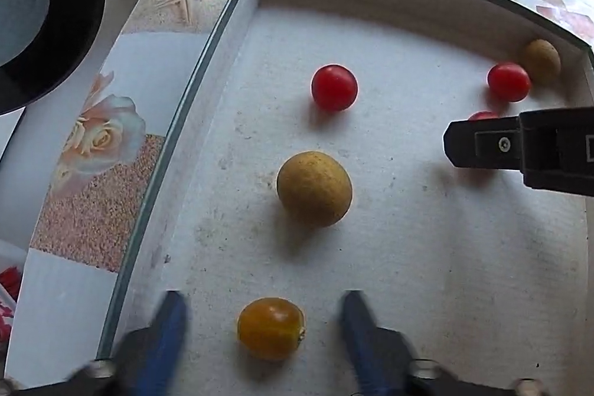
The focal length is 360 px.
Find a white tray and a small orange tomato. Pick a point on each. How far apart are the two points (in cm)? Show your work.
White tray: pixel (467, 274), depth ~ 13.0 cm
Small orange tomato: pixel (270, 328), depth ~ 10.9 cm
Difference across the image ~ 8.2 cm
Depth difference = 13.0 - 10.9 = 2.1 cm
Distance = sqrt(difference across the image**2 + depth difference**2) = sqrt(8.2**2 + 2.1**2) = 8.5 cm
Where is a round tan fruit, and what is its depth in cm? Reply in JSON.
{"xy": [315, 187], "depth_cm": 11.8}
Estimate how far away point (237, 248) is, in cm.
13.7
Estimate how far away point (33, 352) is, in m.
0.128
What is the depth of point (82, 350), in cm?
12.9
